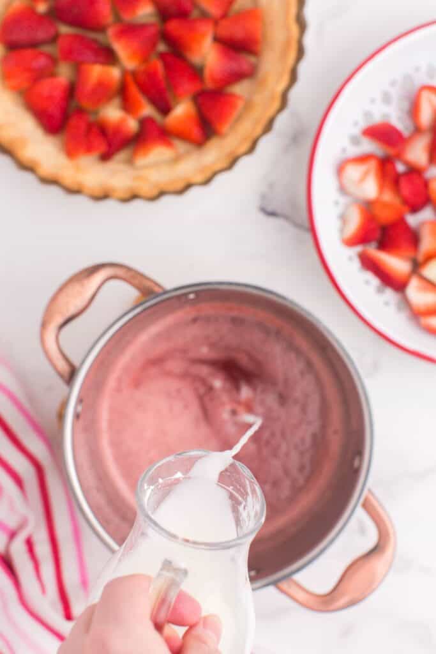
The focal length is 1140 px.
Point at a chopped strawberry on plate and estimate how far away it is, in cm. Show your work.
Location: (388, 197)
Edges: (387, 224), (389, 159)
Size in pixels = √((389 − 387)² + (224 − 159)²) = 65 px
Real size ≈ 4.3 cm
Depth = focal length × real size / size in pixels = 1140 × 4.3 / 65 = 75.4 cm
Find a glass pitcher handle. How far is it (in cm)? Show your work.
Location: (165, 592)
Edges: (156, 628), (173, 564)
Size in pixels = √((173 − 156)² + (628 − 564)²) = 66 px
Real size ≈ 3.3 cm
Depth = focal length × real size / size in pixels = 1140 × 3.3 / 66 = 57.0 cm
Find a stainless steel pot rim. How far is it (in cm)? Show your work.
Location: (196, 290)
Edges: (78, 371), (369, 462)
Size in pixels = √((369 − 78)² + (462 − 371)²) = 305 px
Real size ≈ 18.8 cm
Depth = focal length × real size / size in pixels = 1140 × 18.8 / 305 = 70.3 cm
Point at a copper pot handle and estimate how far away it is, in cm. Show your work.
Location: (80, 303)
Edges: (43, 347), (123, 266)
Size in pixels = √((123 − 43)² + (347 − 266)²) = 114 px
Real size ≈ 7.0 cm
Depth = focal length × real size / size in pixels = 1140 × 7.0 / 114 = 70.0 cm
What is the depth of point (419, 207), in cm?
75.7
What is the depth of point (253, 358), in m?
0.783
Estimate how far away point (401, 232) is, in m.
0.754
